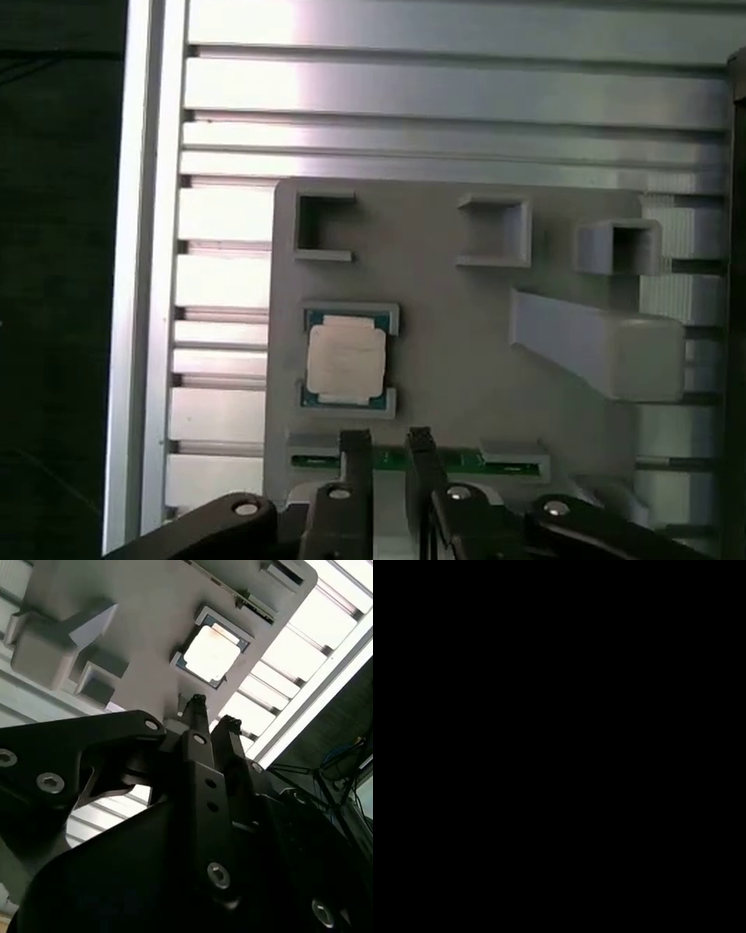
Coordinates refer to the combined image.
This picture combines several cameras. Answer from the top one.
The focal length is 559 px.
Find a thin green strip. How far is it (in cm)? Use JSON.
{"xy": [470, 462], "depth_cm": 30.9}
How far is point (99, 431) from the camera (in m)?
1.163
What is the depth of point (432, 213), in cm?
33.0
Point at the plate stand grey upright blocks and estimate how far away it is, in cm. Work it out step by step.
Position in the image: (604, 346)
Endpoints: (589, 386), (603, 311)
Apparent size = sqrt((603 - 589)^2 + (386 - 311)^2) = 76 px
Real size ≈ 2.8 cm
Distance from the camera = focal length * real size / apparent size = 559 * 2.8 / 76 = 20.6 cm
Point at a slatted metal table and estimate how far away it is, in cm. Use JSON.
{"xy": [443, 90], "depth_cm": 33.8}
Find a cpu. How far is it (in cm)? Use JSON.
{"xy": [350, 361], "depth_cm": 31.2}
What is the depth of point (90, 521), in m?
1.163
